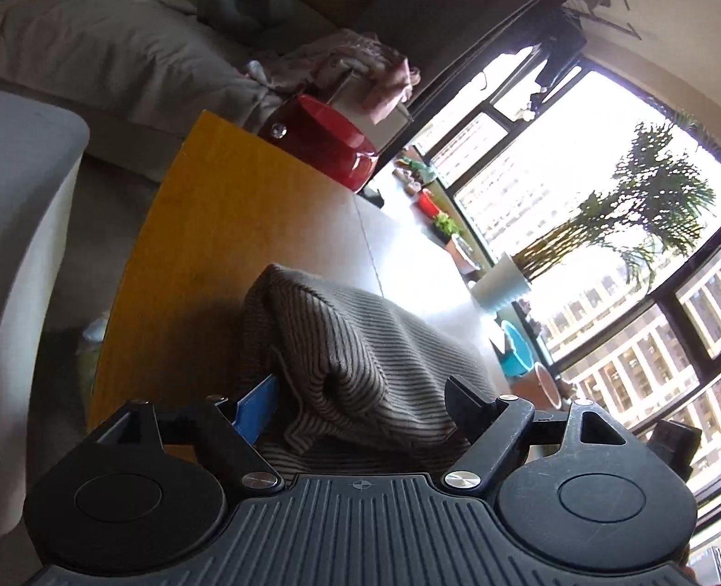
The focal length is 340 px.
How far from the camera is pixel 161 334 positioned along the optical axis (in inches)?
7.44

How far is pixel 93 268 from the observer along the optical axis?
2.207ft

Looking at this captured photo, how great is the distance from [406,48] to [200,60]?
828mm

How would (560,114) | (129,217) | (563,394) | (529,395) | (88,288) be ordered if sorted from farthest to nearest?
(560,114)
(563,394)
(529,395)
(129,217)
(88,288)

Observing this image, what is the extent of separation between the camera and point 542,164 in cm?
258.6

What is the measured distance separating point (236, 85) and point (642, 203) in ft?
7.579

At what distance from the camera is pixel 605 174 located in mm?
2009

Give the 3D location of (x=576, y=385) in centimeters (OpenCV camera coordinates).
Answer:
(142.9, 61.1, 189.9)

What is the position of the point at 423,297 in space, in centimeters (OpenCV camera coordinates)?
(8.9, 0.6, 48.6)

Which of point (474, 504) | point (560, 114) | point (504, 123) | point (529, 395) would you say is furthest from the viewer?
point (504, 123)

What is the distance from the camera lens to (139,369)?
0.166 meters

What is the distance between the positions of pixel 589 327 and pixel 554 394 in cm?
61.7

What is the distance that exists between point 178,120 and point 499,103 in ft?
11.309

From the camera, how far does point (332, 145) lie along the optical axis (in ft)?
2.016

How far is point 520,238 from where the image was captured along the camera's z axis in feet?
8.643

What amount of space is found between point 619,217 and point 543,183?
36.55 inches

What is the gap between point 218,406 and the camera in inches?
3.84

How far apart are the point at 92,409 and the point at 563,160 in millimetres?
3193

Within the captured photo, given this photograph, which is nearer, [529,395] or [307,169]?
[307,169]

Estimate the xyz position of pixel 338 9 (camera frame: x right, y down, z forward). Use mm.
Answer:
(-100, -1309, 1189)

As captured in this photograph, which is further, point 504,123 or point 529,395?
point 504,123

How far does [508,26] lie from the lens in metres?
0.889

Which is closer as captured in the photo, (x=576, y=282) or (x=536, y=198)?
(x=576, y=282)
